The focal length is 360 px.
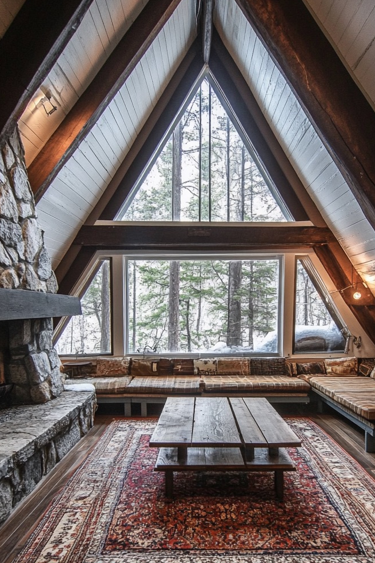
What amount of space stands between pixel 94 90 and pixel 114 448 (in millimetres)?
3296

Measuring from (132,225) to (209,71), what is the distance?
7.81 ft

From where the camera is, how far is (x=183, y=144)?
17.2ft

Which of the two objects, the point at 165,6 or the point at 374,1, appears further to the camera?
the point at 165,6

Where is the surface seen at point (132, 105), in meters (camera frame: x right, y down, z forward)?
(-0.61, -2.00, 4.36)

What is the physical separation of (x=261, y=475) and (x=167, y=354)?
2.69 m

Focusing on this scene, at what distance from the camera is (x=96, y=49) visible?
327cm

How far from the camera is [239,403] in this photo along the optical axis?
3.33 m

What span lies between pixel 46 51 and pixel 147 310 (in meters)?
3.40

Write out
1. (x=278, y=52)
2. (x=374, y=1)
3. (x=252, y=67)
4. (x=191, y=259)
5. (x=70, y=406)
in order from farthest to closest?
(x=191, y=259)
(x=252, y=67)
(x=70, y=406)
(x=278, y=52)
(x=374, y=1)

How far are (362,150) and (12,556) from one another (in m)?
3.40

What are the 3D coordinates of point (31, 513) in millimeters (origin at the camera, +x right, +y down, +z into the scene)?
(-1016, 1514, 2237)

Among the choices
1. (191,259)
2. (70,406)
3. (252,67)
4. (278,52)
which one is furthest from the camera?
(191,259)

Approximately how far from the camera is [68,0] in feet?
8.39

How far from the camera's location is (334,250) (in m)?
4.84

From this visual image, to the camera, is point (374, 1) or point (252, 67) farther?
point (252, 67)

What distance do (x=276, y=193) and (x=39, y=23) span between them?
3348mm

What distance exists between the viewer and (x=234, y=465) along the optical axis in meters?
2.29

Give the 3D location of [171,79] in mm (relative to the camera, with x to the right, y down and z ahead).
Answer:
(-198, -2614, 4964)

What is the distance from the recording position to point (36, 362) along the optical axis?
3.34 meters

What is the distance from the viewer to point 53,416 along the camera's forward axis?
2.98 metres

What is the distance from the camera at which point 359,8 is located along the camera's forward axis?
7.88 feet

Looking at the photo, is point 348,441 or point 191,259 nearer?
point 348,441
